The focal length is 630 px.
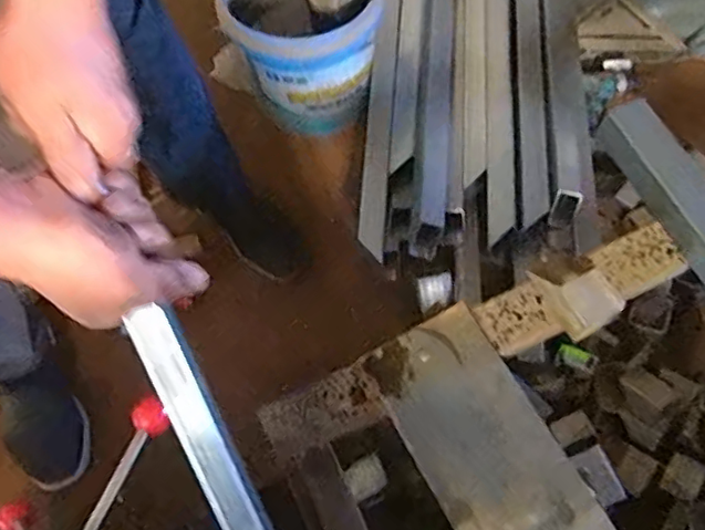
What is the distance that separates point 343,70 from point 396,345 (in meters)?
0.626

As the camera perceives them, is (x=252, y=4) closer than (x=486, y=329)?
No

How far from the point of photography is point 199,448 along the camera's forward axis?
0.453 m

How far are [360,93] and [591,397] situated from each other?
63.2 cm

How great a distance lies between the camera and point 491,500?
1.603 feet

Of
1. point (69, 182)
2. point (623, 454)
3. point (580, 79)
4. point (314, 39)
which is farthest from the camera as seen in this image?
point (580, 79)

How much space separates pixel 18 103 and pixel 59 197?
0.206ft

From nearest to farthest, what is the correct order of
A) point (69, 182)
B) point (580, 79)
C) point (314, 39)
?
point (69, 182), point (314, 39), point (580, 79)

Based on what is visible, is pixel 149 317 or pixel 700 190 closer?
pixel 149 317

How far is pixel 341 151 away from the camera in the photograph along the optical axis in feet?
3.740

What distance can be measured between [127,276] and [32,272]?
58 millimetres

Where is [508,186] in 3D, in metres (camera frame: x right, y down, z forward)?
(0.245, -0.123, 0.980)

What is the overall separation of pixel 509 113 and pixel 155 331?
2.497 feet

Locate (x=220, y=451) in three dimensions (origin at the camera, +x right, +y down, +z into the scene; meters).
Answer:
(-0.093, 0.133, 0.455)

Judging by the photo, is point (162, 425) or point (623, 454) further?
point (623, 454)

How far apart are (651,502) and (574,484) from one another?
0.494 metres

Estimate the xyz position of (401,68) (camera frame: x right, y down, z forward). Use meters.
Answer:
(0.085, -0.341, 1.095)

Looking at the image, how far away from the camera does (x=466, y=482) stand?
49.7 cm

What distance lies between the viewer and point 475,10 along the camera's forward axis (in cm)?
111.3

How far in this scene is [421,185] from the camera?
1.004m

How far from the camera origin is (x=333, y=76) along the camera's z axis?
103.2cm

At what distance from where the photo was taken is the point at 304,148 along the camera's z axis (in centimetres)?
116.0

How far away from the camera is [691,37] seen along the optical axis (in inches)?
46.93
